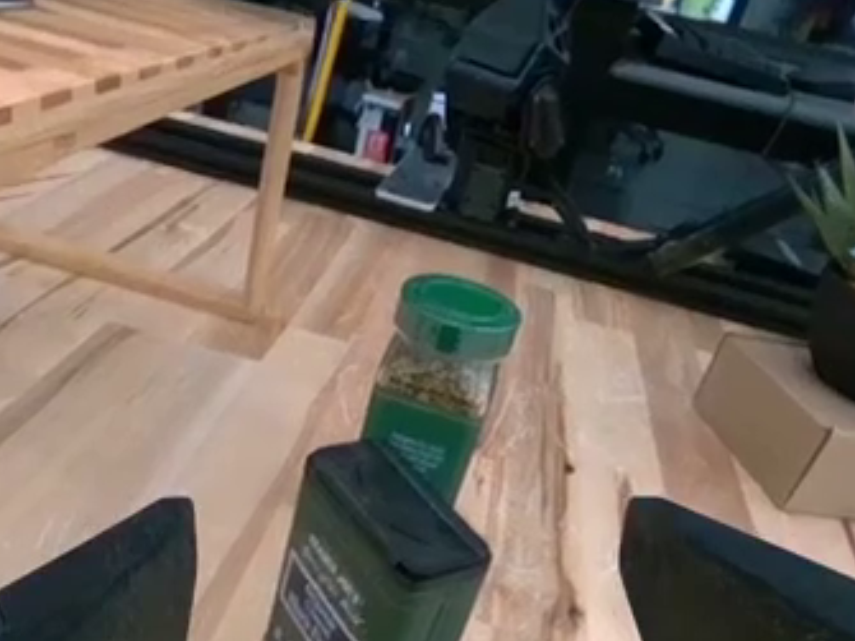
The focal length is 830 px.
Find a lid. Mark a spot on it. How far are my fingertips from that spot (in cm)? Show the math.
Where the fingertips would meet: at (390, 535), depth ≈ 11.0 cm
Lid: at (455, 315), depth ≈ 29.4 cm
Forward = object depth − fingertip depth = 29.4 − 11.0 = 18.4 cm
Right of the fingertips ≈ 4.0 cm
Down from the fingertips ≈ -4.6 cm
Distance = √(forward² + right² + down²) = √(18.4² + 4.0² + (-4.6)²) = 19.4 cm
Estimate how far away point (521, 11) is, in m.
0.589
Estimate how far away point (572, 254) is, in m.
0.649
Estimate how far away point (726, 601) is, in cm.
8.1
